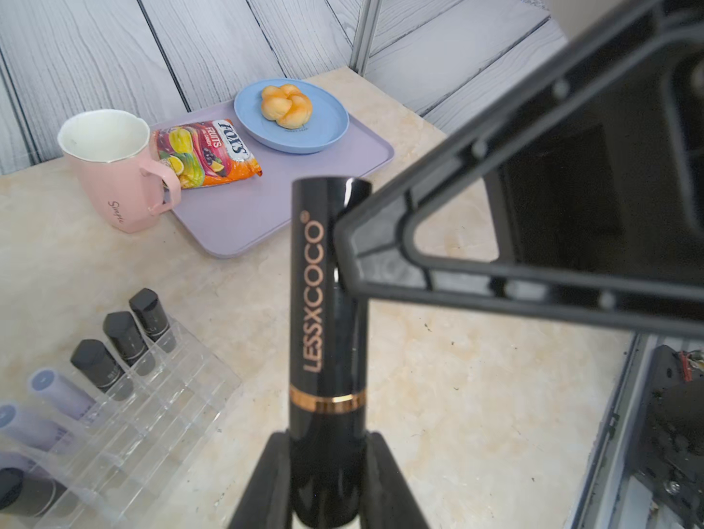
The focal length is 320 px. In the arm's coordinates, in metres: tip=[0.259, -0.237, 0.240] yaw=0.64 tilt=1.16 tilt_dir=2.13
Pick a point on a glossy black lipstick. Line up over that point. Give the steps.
Glossy black lipstick: at (326, 325)
Going straight down, the gripper lands at: (316, 440)
Gap right in the image ≈ -0.004 m
Gap up in the image ≈ 0.014 m
Image right, in the arm's axes = (cos(yaw), sin(yaw)) = (cos(0.64), sin(0.64)) = (0.802, 0.597)
Image up, in the arm's axes = (-sin(yaw), cos(yaw)) = (-0.597, 0.802)
Move = gap right × image right + gap up × image up = -0.004 × (0.802, 0.597) + 0.014 × (-0.597, 0.802) = (-0.012, 0.009) m
New position = tip + move = (0.259, -0.237) + (-0.012, 0.009) = (0.247, -0.228) m
Distance to move = √((-0.012)² + 0.009²) = 0.015 m
Lined up to begin with (within 0.02 m)? 0.015 < 0.02, so yes
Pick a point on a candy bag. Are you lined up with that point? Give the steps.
Candy bag: at (206, 152)
Going straight down, the gripper lands at: (316, 440)
Gap right in the image ≈ -0.117 m
Gap up in the image ≈ 0.359 m
Image right, in the arm's axes = (cos(yaw), sin(yaw)) = (cos(0.64), sin(0.64)) = (0.802, 0.597)
Image up, in the arm's axes = (-sin(yaw), cos(yaw)) = (-0.597, 0.802)
Move = gap right × image right + gap up × image up = -0.117 × (0.802, 0.597) + 0.359 × (-0.597, 0.802) = (-0.308, 0.218) m
New position = tip + move = (0.259, -0.237) + (-0.308, 0.218) = (-0.049, -0.019) m
Distance to move = √((-0.308)² + 0.218²) = 0.377 m
Lined up (within 0.02 m)? 0.377 ≥ 0.02, so no
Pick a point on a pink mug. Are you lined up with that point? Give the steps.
Pink mug: at (111, 175)
Going straight down, the gripper lands at: (316, 440)
Gap right in the image ≈ -0.181 m
Gap up in the image ≈ 0.239 m
Image right, in the arm's axes = (cos(yaw), sin(yaw)) = (cos(0.64), sin(0.64)) = (0.802, 0.597)
Image up, in the arm's axes = (-sin(yaw), cos(yaw)) = (-0.597, 0.802)
Move = gap right × image right + gap up × image up = -0.181 × (0.802, 0.597) + 0.239 × (-0.597, 0.802) = (-0.288, 0.084) m
New position = tip + move = (0.259, -0.237) + (-0.288, 0.084) = (-0.029, -0.153) m
Distance to move = √((-0.288)² + 0.084²) = 0.300 m
Lined up (within 0.02 m)? 0.300 ≥ 0.02, so no
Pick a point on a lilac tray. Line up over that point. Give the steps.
Lilac tray: at (267, 200)
Going straight down, the gripper lands at: (316, 440)
Gap right in the image ≈ -0.030 m
Gap up in the image ≈ 0.321 m
Image right, in the arm's axes = (cos(yaw), sin(yaw)) = (cos(0.64), sin(0.64)) = (0.802, 0.597)
Image up, in the arm's axes = (-sin(yaw), cos(yaw)) = (-0.597, 0.802)
Move = gap right × image right + gap up × image up = -0.030 × (0.802, 0.597) + 0.321 × (-0.597, 0.802) = (-0.216, 0.240) m
New position = tip + move = (0.259, -0.237) + (-0.216, 0.240) = (0.043, 0.003) m
Distance to move = √((-0.216)² + 0.240²) = 0.323 m
Lined up to begin with (within 0.02 m)? 0.323 ≥ 0.02, so no
